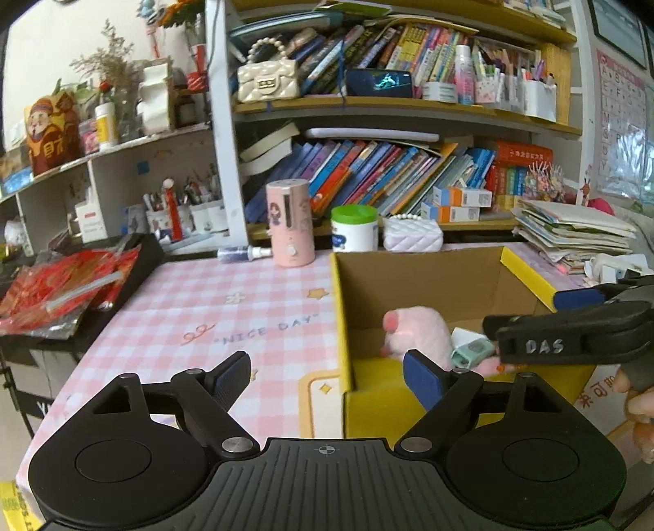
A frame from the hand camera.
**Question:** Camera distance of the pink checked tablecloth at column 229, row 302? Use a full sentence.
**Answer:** The pink checked tablecloth at column 229, row 302 appears at a camera distance of 51.2 cm.

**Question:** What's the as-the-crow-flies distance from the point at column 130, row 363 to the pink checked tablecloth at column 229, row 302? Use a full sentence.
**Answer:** The vector from the point at column 130, row 363 to the pink checked tablecloth at column 229, row 302 has a length of 20.3 cm.

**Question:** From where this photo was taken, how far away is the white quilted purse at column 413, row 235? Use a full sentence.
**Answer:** The white quilted purse at column 413, row 235 has a depth from the camera of 61.8 cm.

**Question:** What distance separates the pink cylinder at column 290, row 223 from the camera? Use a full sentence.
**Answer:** The pink cylinder at column 290, row 223 sits 57.2 cm from the camera.

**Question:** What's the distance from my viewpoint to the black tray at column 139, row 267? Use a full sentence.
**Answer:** In camera coordinates, the black tray at column 139, row 267 has a depth of 58.2 cm.

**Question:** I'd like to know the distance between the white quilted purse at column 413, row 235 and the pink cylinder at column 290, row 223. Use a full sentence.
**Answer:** The white quilted purse at column 413, row 235 and the pink cylinder at column 290, row 223 sit about 25.4 cm from each other.

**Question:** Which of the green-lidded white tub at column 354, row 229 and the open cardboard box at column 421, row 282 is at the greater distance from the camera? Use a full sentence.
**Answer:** Of the green-lidded white tub at column 354, row 229 and the open cardboard box at column 421, row 282, the more remote from the camera is the green-lidded white tub.

